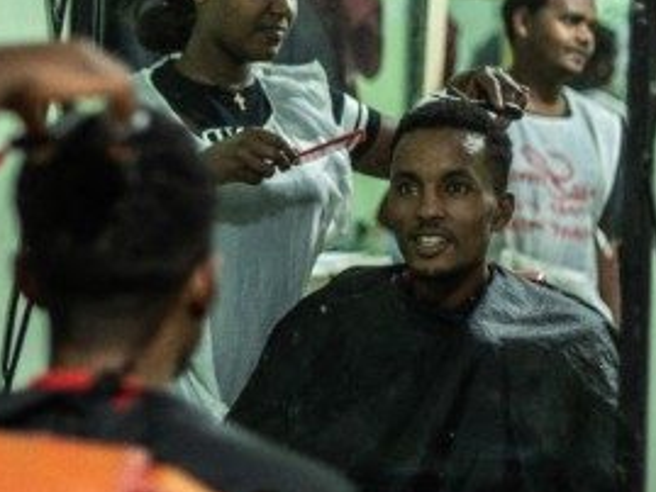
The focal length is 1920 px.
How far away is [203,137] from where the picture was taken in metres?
2.52

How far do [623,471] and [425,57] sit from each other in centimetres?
58

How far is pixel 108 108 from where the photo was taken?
49.1 inches

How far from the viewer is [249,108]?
99.5 inches

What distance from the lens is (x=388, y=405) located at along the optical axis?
258cm

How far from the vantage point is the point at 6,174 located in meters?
2.62

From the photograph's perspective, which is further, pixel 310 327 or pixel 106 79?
pixel 310 327

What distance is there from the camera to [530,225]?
2.48 metres

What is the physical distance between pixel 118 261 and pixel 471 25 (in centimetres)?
126

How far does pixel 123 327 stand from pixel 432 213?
119cm

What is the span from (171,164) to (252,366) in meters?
1.30

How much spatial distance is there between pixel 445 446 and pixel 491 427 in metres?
0.07

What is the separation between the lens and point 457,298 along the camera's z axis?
2515 millimetres

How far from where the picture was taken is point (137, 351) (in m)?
1.32

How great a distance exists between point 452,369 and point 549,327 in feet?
0.46

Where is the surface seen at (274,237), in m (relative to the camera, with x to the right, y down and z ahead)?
(-0.07, -0.01, 2.54)

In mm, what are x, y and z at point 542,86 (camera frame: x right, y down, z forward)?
(270, -203, 2462)

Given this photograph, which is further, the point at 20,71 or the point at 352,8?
the point at 352,8

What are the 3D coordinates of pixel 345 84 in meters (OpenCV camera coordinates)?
(0.02, -0.21, 2.50)

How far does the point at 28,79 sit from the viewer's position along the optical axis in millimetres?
1156

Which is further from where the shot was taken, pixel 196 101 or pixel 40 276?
pixel 196 101
